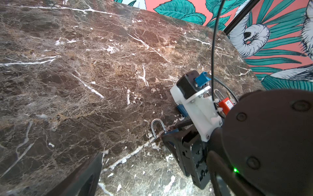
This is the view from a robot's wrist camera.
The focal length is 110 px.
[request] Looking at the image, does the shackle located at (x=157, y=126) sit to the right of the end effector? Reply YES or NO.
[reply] YES
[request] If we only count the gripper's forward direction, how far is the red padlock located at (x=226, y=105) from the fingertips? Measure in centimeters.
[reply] 23.1cm
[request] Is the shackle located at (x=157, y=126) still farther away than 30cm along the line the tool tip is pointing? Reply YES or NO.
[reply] NO
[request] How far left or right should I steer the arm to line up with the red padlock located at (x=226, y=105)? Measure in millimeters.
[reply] right by 234mm
